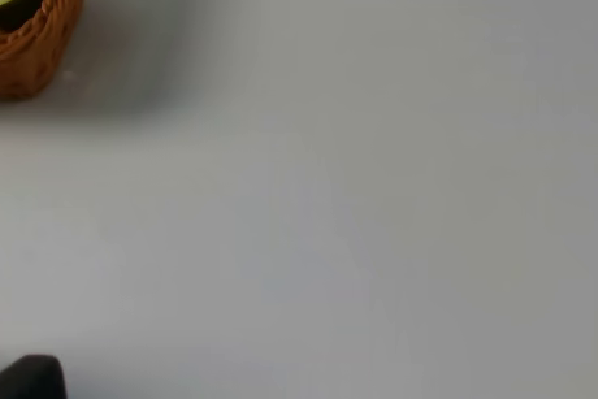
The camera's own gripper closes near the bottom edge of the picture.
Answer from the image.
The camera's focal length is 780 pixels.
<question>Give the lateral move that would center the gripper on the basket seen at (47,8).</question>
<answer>Left 19 cm</answer>
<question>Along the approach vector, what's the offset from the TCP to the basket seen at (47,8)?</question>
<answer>40 cm</answer>
